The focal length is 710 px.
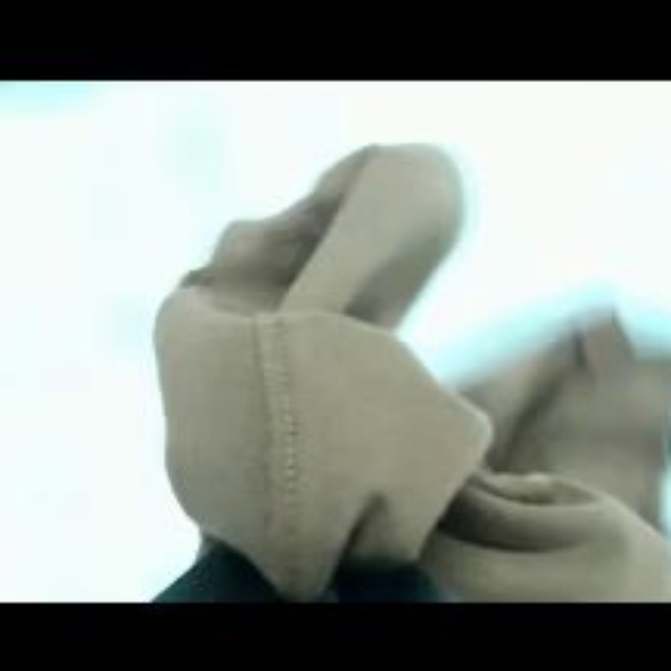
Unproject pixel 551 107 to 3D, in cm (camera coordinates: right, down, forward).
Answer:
(12.1, -12.8, 42.0)

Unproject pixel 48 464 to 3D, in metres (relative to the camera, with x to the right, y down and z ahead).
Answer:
(-0.192, 0.086, 0.461)

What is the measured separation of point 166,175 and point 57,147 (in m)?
0.081

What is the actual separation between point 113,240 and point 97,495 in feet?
0.547

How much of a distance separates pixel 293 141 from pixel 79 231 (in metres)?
0.153

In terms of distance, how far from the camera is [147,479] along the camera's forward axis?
447 millimetres

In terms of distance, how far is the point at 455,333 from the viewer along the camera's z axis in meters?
0.418

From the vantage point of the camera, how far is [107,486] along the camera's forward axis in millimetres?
452

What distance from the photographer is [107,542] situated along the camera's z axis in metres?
0.450

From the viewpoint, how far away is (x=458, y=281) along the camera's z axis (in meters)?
0.422

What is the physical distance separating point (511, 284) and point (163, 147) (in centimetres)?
23.1

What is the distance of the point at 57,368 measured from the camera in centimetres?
46.9

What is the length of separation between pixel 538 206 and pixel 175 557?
1.001 feet

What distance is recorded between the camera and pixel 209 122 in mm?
447

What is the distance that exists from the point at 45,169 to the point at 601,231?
1.146 feet

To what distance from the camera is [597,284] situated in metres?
0.407

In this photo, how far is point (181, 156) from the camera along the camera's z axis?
451 mm

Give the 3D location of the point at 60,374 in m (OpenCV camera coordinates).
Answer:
(-0.185, 0.026, 0.468)
